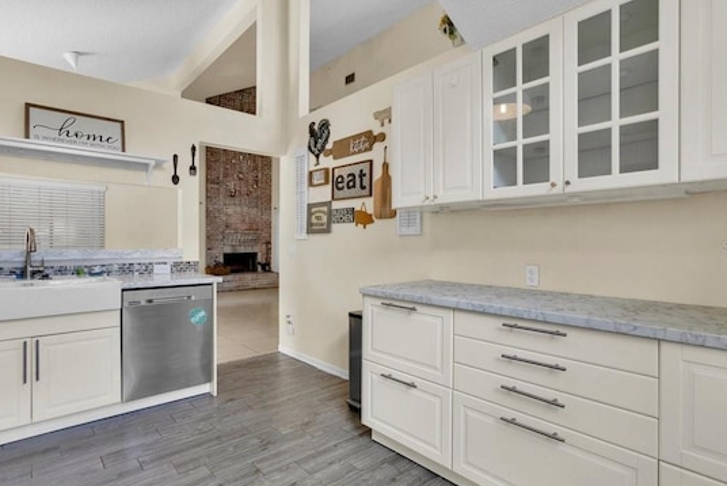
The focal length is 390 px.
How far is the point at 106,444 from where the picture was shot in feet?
7.56

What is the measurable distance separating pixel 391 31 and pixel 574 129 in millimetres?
4152

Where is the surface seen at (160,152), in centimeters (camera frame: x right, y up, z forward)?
(-178, 79, 338)

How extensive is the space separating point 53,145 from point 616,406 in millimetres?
3709

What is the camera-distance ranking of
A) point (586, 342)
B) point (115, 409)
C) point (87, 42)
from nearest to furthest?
point (586, 342) → point (115, 409) → point (87, 42)

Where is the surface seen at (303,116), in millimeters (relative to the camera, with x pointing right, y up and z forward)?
(-634, 1325, 4051)

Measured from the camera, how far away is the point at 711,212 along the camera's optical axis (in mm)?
1696

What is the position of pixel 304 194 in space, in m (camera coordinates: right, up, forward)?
(-0.61, 0.49, 3.95)

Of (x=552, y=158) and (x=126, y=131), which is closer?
(x=552, y=158)

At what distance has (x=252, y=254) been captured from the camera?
9.71 meters

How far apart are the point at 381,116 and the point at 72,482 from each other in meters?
3.00

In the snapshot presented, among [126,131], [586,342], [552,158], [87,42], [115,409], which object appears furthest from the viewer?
[87,42]

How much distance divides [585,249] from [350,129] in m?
2.15

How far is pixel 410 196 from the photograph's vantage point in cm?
245

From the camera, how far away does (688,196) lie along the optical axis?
1.74 m

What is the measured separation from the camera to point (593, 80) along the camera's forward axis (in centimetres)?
172

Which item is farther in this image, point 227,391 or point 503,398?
point 227,391

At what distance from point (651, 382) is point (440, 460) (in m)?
1.06

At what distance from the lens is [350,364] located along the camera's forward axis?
2.88 metres

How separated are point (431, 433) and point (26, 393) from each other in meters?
2.39

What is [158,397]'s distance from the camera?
2843 millimetres

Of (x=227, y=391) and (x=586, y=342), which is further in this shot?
(x=227, y=391)

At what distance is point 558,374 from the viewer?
5.07ft
